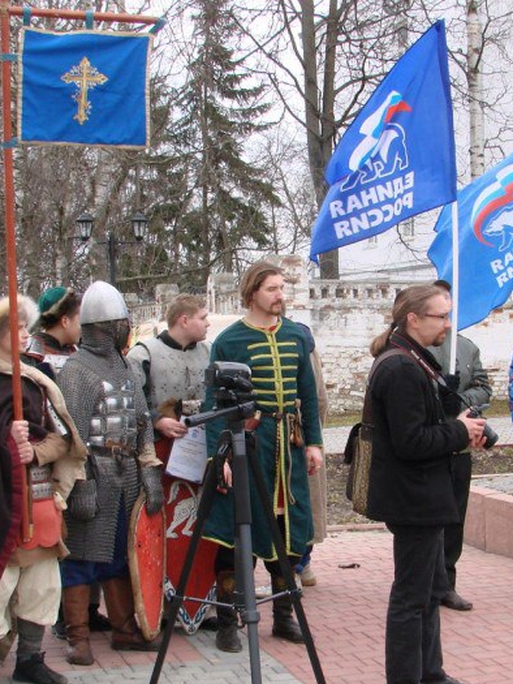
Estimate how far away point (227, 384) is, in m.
4.508
